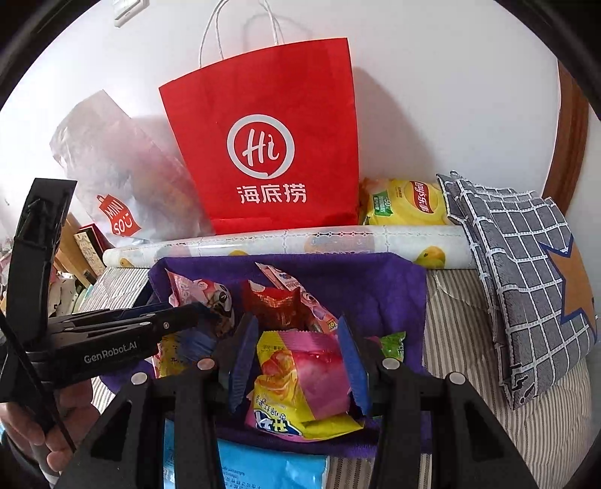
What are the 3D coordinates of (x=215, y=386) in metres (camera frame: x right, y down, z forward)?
(-0.028, 0.043, 0.067)

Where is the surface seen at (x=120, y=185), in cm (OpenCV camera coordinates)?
(-26.4, -11.4, 25.9)

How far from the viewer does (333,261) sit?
26.8cm

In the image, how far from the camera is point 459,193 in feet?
0.77

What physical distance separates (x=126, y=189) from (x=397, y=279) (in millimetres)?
388

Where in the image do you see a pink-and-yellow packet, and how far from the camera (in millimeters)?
[300, 376], 129 millimeters

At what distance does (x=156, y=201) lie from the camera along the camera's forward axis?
303 mm

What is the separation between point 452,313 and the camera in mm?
223

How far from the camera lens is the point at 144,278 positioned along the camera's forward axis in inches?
13.60

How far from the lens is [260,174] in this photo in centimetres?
27.1

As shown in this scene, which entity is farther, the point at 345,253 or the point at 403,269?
the point at 345,253

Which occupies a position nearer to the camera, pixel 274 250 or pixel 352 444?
pixel 352 444

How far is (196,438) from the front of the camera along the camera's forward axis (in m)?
0.04

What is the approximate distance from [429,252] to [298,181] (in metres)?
0.18

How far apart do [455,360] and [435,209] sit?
22.3cm

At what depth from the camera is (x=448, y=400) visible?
2.10 inches

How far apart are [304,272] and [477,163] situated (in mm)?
363

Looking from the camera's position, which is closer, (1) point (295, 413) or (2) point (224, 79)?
(1) point (295, 413)
